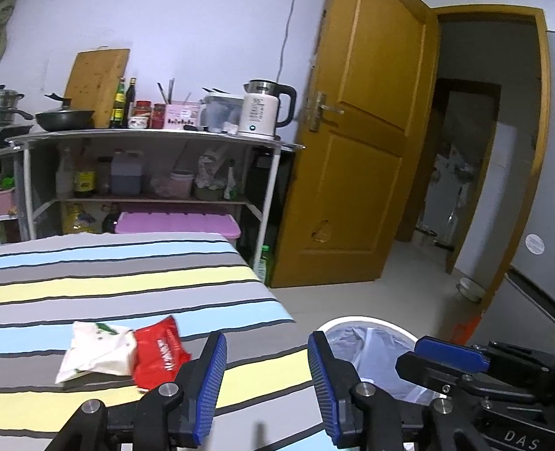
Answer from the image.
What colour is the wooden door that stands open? The open door is a yellowish brown.
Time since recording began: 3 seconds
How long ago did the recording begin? The recording began 3 seconds ago.
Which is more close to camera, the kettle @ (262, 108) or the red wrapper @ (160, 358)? the red wrapper
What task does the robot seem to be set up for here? It seems to be clearing wrappers off the table, perhaps into the lined bin.
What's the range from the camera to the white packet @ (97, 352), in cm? about 19 cm
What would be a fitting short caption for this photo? Robot gripper in a kitchen
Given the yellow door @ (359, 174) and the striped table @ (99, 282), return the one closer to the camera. the striped table
